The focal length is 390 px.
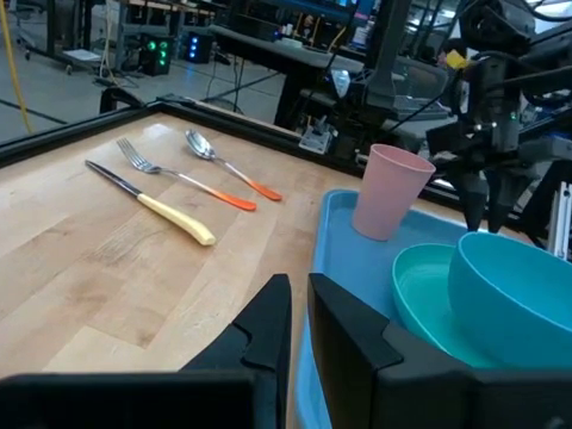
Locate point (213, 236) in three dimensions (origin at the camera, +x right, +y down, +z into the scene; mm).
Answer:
(-83, 25, 435)

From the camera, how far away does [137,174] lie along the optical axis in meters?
0.51

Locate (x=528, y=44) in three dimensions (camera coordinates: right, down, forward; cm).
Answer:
(27.0, -19.0, 44.9)

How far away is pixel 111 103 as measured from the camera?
725mm

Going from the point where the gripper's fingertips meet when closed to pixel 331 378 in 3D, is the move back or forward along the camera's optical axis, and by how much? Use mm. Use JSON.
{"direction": "back", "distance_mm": 26}

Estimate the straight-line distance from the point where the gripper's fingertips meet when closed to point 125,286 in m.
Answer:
0.26

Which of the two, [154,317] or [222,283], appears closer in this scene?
[154,317]

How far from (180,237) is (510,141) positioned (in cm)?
38.4

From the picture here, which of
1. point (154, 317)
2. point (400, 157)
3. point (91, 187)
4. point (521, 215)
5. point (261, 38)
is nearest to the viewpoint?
point (154, 317)

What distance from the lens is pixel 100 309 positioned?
0.29 meters

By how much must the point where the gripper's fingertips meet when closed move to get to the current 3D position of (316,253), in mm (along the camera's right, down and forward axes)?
(29, 21, 306)

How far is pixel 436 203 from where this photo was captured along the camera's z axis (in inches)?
30.35

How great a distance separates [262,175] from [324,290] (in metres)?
0.55

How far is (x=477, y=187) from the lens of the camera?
0.49 metres

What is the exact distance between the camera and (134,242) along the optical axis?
0.38 metres

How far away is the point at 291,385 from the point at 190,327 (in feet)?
0.30

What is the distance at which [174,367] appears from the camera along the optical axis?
26.9 centimetres

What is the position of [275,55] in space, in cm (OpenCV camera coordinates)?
(-3.7, -53.9, 131.1)

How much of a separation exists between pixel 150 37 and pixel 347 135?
3.78m

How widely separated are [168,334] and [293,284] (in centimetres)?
14.7

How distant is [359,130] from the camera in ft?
2.44

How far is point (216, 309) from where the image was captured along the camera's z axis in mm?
333

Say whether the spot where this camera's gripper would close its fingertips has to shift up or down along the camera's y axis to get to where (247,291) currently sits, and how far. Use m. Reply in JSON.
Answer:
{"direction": "down", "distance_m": 0.053}

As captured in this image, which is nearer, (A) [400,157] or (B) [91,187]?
(B) [91,187]

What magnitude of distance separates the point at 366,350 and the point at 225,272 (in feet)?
1.08

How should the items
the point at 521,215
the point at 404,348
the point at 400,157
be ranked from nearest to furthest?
the point at 404,348 → the point at 400,157 → the point at 521,215

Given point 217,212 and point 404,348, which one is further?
point 217,212
